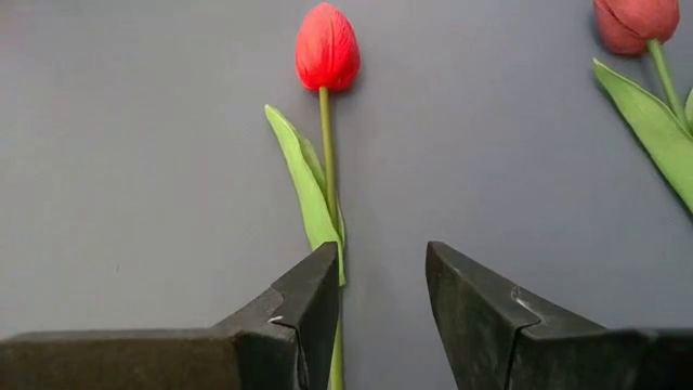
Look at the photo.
Give the vertical distance between the gripper's pointing direction and the green tulip stem at pixel [328, 151] in the hand-mounted camera view.
up: 18 mm
